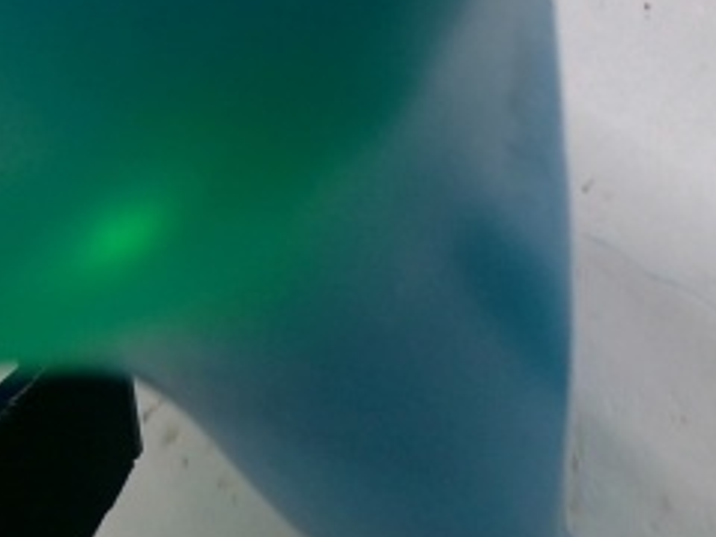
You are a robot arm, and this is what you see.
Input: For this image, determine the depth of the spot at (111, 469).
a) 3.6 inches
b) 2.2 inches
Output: a
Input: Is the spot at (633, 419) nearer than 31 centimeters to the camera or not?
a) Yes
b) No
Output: a
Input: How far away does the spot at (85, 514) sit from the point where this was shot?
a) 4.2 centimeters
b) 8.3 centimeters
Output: b
